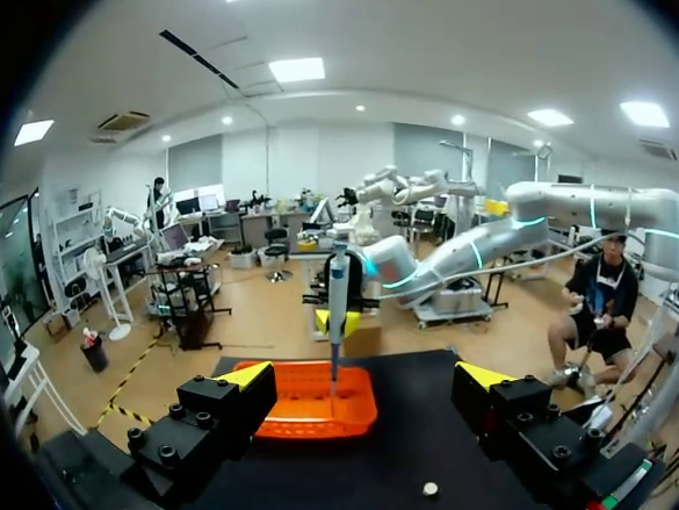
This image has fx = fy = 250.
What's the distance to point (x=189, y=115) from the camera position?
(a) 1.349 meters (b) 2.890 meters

(b)

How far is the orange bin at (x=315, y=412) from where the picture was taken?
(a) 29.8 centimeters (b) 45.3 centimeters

(b)

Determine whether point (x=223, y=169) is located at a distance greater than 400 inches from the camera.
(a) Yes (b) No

(b)

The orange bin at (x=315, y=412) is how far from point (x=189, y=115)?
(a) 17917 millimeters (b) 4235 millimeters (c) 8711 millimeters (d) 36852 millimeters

(b)

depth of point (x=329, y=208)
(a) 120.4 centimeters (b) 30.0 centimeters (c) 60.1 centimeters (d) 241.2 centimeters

(d)

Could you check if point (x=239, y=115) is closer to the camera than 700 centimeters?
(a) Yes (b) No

(a)

